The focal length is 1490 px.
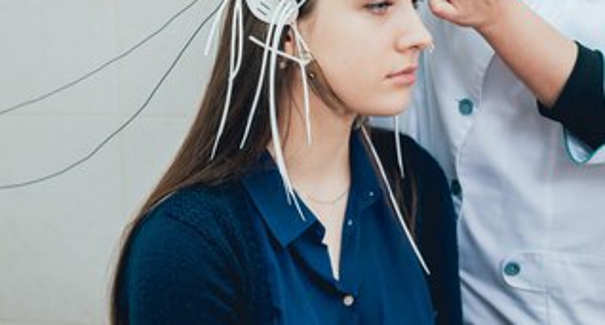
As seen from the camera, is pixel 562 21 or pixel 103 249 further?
pixel 103 249

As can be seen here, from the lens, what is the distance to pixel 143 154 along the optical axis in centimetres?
294

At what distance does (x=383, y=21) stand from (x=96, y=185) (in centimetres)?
142

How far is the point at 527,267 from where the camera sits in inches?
69.9

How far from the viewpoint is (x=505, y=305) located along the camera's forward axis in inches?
71.0

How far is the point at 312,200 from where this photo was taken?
174 cm

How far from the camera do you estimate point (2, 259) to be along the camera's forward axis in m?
3.07

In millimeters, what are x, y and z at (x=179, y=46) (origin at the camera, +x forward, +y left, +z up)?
(2877, 237, 224)

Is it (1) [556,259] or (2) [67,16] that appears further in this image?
(2) [67,16]

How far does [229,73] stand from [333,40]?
13 cm

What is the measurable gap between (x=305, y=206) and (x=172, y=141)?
1235mm

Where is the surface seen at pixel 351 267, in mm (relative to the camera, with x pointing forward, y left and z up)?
(1719, -56, -120)

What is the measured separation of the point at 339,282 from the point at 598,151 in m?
0.33

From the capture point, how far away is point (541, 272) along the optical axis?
1771mm

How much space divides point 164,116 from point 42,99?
0.85 ft

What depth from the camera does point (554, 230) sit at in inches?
69.6

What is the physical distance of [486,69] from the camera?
1745 mm

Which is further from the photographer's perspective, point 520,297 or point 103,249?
point 103,249

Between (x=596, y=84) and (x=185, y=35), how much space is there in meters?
1.36

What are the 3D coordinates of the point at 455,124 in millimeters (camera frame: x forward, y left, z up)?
(1777, -182, 45)

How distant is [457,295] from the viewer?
178 cm
